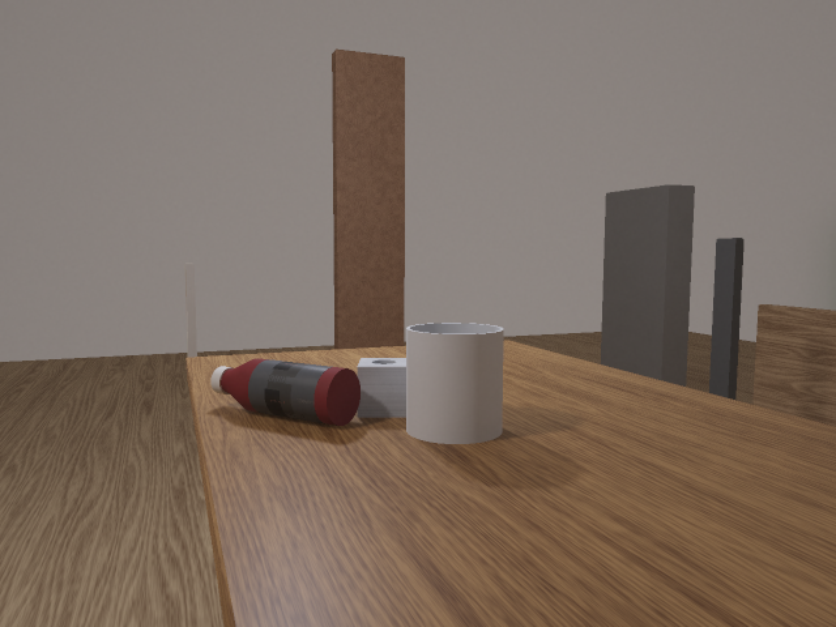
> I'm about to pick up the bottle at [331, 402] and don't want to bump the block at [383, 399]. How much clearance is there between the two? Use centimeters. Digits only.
0.5
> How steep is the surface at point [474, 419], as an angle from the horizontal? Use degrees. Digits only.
90
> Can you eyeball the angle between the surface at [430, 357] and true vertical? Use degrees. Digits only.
0
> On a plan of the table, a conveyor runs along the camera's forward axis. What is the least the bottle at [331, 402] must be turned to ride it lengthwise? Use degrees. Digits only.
60
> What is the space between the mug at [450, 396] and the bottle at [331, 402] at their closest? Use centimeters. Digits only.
5.5
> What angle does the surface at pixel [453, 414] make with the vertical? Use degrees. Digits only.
0
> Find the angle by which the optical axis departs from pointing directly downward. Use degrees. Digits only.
84
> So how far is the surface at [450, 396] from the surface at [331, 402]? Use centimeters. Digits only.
11.9
